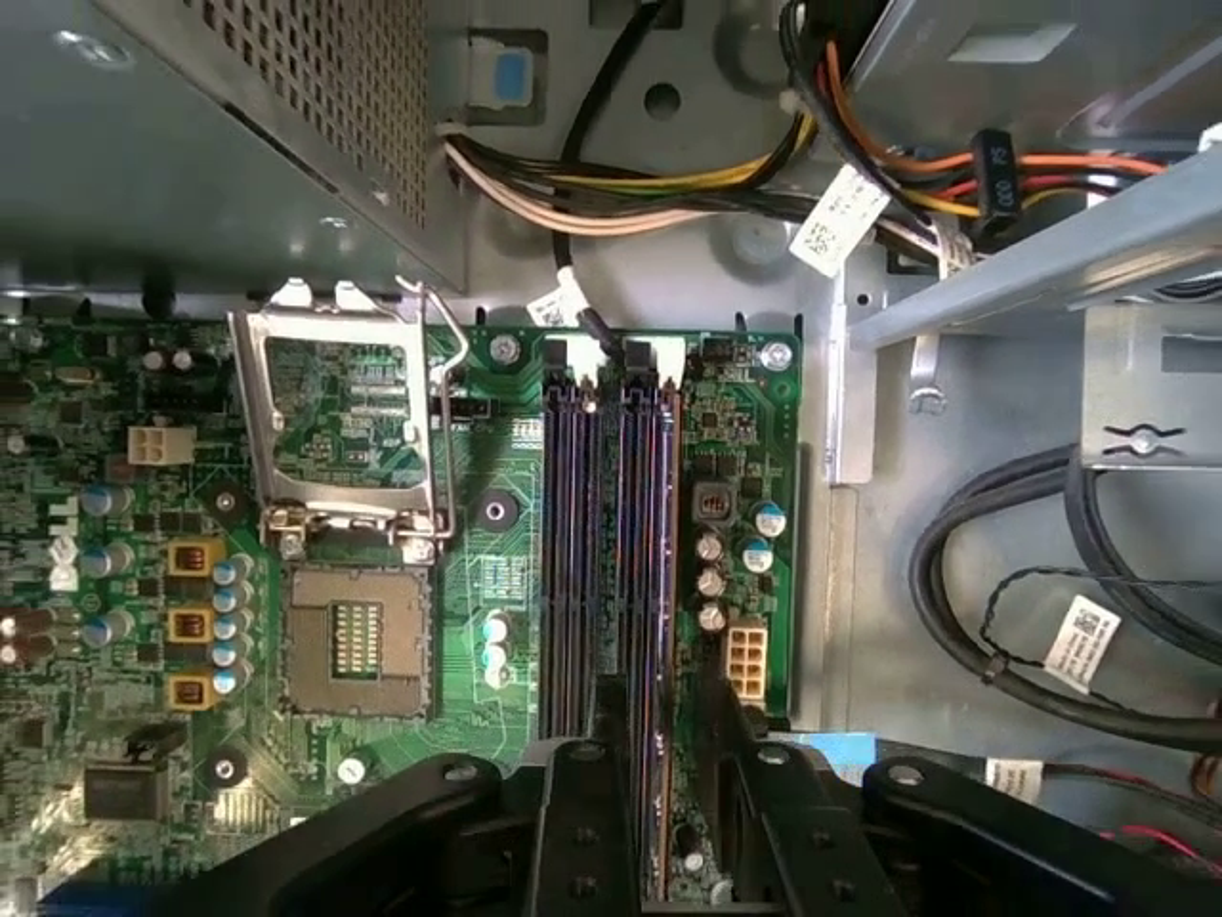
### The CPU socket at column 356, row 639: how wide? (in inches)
Around 1.6 inches, I'd say.

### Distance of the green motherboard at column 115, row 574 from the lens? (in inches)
8.2 inches, roughly.

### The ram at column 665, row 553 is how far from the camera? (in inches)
Somewhere near 7.5 inches.

